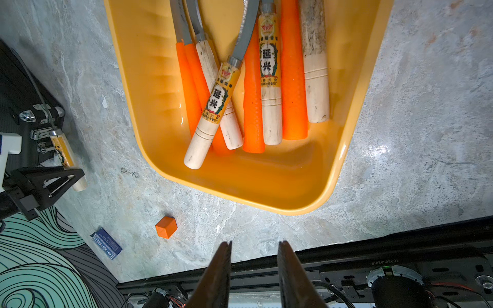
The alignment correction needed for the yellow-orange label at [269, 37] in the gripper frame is 0.7 in right and 4.2 in up.
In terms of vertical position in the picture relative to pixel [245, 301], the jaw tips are further up.
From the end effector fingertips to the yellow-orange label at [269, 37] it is 7.1 in.
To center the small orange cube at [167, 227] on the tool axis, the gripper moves 7.2 in left and 8.3 in down.
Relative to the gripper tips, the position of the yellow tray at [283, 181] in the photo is higher.
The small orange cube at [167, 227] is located 13.5 in from the end effector's fingertips.
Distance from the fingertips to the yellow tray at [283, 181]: 5.3 in.
